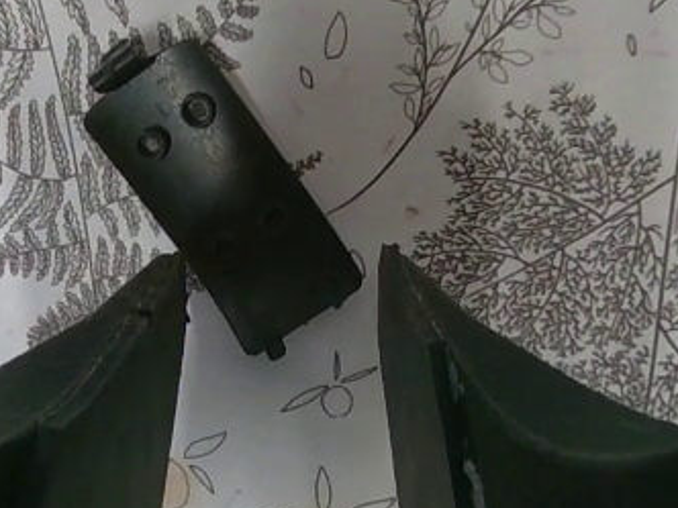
Question: Looking at the image, is the black remote control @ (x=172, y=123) situated on the gripper's left or right?
Answer: Left

Question: How far forward must the end effector still travel before its fingertips draw level with the black remote control? (in inches)
Answer: ~0.8 in

